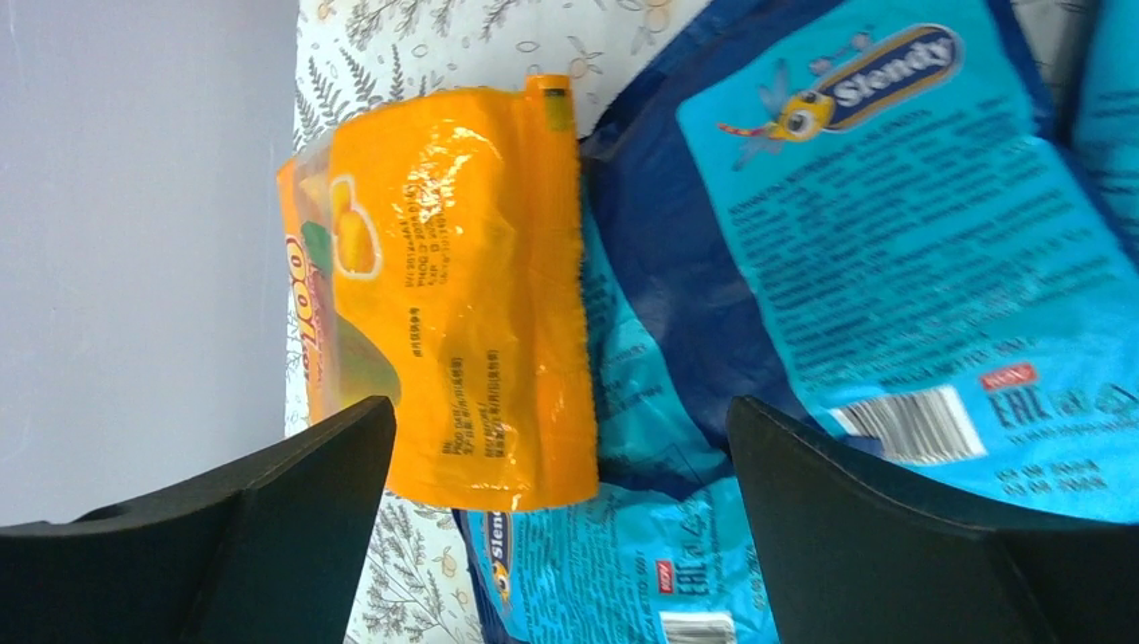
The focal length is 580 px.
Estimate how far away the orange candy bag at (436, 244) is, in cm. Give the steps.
True span ≈ 12.3 cm
Edge pixels: (420, 99), (467, 509)
Apparent span = sqrt((467 - 420)^2 + (509 - 99)^2) = 413 px
Distance from the camera = focal length * true span / apparent span = 580 * 12.3 / 413 = 17.3 cm
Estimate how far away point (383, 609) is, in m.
0.363
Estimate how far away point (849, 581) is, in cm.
8.7
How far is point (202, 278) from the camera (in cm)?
36.2
